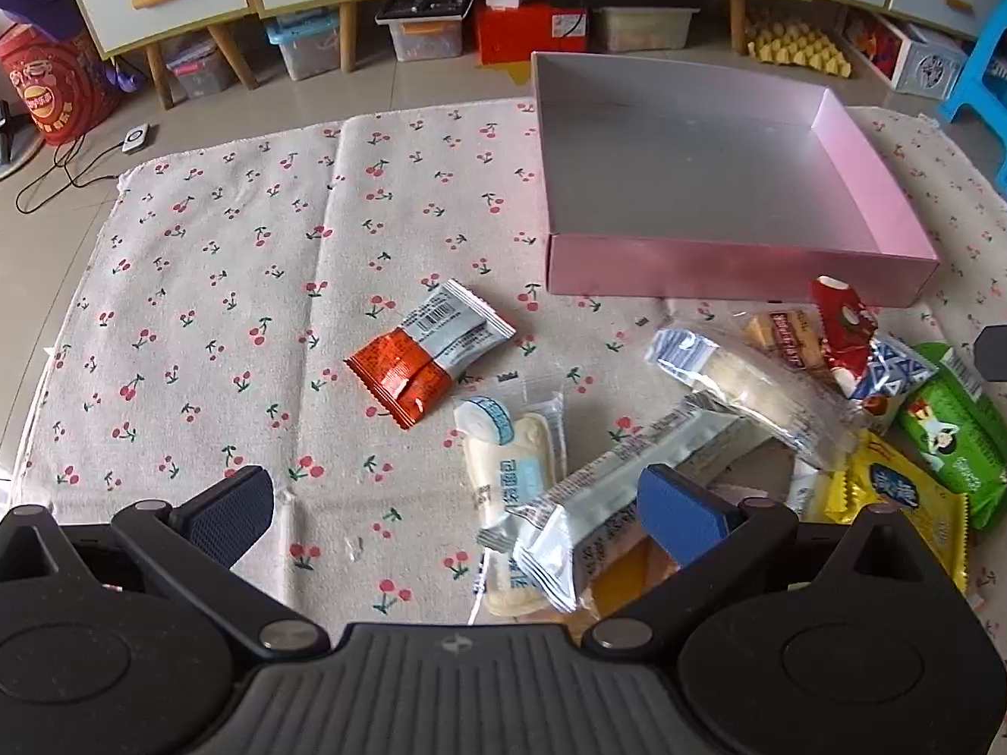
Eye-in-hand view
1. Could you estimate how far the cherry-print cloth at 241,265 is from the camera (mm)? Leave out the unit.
339
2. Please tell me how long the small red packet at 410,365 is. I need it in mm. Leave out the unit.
74
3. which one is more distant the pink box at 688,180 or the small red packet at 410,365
pink box
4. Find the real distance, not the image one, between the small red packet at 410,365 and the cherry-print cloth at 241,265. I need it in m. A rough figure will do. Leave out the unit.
0.14
